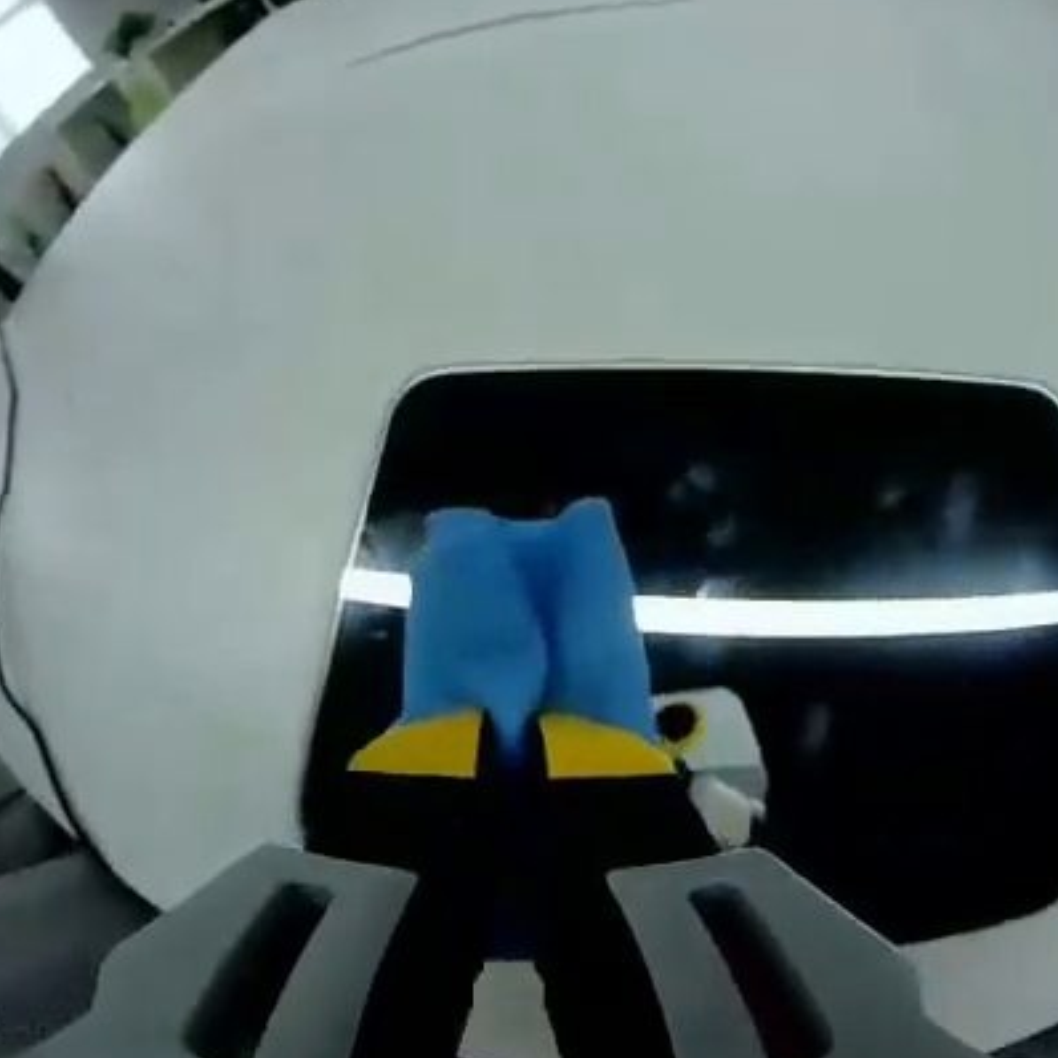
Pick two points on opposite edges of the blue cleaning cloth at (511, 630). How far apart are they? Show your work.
Actual size ≈ 5.0 cm
Edges: (405, 638), (633, 622)
Size in the image = √((633 - 405)² + (638 - 622)²) = 229 px
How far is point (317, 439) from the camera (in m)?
0.197
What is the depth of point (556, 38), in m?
0.311
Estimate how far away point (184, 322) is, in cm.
27.4
